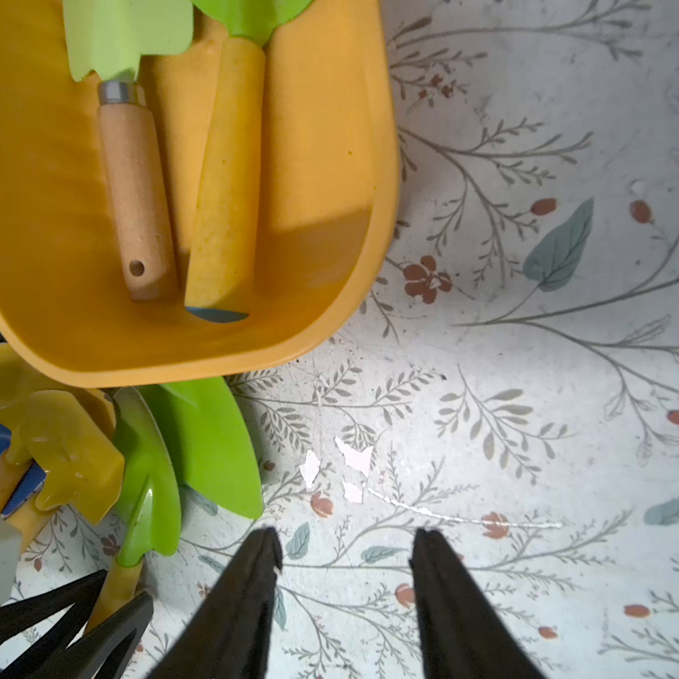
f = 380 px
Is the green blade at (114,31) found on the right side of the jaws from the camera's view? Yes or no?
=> No.
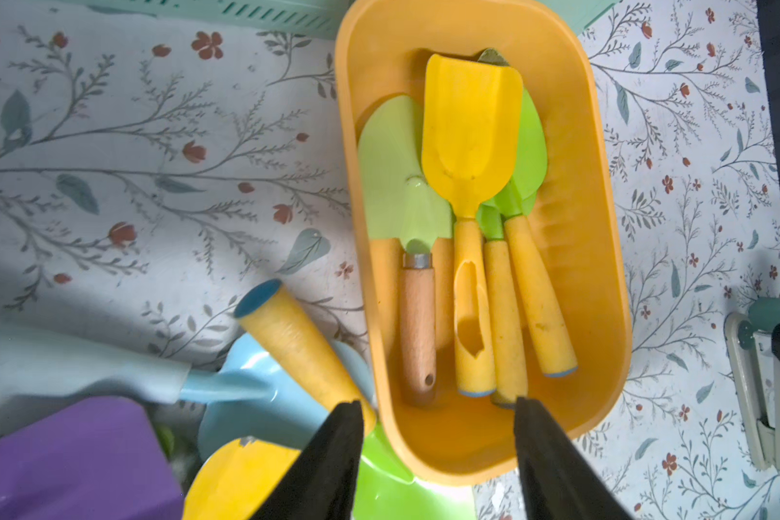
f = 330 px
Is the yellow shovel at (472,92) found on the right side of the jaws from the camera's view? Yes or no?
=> Yes.
